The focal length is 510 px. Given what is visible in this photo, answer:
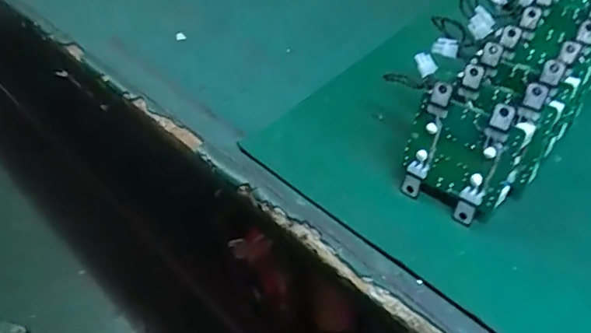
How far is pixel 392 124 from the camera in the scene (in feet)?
1.640

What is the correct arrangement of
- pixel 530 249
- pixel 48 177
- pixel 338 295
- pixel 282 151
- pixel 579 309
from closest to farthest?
pixel 579 309, pixel 530 249, pixel 282 151, pixel 338 295, pixel 48 177

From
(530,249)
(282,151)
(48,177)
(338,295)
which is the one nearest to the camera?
(530,249)

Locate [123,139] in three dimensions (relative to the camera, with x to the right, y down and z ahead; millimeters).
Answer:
(-579, -90, 1714)

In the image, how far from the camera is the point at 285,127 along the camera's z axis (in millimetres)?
492

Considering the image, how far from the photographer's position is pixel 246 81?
77.2cm

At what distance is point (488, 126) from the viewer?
37.2 cm

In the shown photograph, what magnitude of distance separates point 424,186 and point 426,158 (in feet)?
0.078

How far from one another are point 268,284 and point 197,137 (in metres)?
0.420

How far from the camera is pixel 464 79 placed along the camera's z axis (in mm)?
401

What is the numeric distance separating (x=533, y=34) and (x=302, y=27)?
0.387m

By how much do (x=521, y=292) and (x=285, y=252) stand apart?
493 millimetres

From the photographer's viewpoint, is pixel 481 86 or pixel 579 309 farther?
pixel 481 86

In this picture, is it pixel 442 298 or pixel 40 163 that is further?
pixel 40 163

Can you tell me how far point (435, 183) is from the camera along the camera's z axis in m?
0.418

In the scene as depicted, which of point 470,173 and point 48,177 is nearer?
point 470,173

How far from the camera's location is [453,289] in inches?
14.53

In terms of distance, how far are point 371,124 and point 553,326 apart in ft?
0.777

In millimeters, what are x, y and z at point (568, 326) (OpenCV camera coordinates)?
(183, 107, 342)

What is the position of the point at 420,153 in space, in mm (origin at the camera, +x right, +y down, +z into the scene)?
(103, -11, 419)

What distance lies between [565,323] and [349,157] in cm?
21.6

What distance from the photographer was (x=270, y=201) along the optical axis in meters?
0.444

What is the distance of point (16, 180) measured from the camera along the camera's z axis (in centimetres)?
178.4
